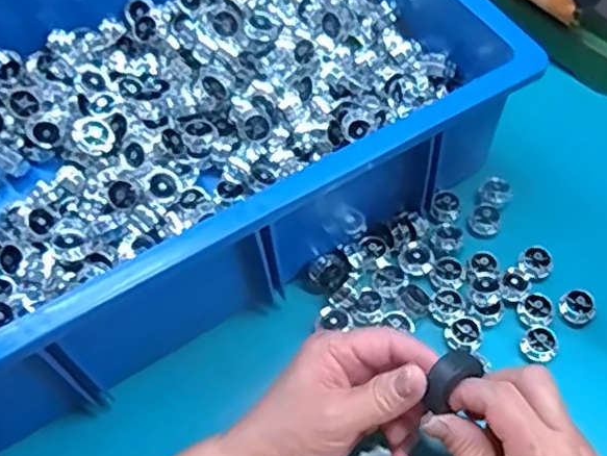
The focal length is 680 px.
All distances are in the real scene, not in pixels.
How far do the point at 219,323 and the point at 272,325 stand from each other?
3.5cm

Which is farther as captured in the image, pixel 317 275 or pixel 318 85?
pixel 318 85

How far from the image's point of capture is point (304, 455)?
1.152 feet

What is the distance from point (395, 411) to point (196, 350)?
17.1 cm

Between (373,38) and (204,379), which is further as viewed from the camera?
(373,38)

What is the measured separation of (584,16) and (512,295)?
0.262 meters

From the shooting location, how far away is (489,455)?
1.089 ft

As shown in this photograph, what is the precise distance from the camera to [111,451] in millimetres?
460

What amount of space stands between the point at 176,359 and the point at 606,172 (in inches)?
14.76

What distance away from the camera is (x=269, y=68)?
0.559 meters

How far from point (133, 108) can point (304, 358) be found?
0.262 metres

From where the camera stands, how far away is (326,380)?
1.203ft

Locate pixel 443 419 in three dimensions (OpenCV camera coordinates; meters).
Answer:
(0.073, 0.101, 0.343)

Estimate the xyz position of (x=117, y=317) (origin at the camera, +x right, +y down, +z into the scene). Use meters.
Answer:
(-0.113, 0.057, 0.445)

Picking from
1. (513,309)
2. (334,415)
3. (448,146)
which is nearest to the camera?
(334,415)

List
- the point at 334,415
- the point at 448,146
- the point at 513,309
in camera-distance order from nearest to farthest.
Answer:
the point at 334,415, the point at 513,309, the point at 448,146

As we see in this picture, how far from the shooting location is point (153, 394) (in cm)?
46.3

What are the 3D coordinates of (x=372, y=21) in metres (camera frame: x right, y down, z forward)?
(0.057, -0.160, 0.561)

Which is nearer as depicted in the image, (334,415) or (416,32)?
(334,415)

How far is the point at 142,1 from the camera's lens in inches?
24.02

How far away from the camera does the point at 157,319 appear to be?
1.496 ft

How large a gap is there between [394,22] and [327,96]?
0.265ft

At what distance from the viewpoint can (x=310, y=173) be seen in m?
0.403
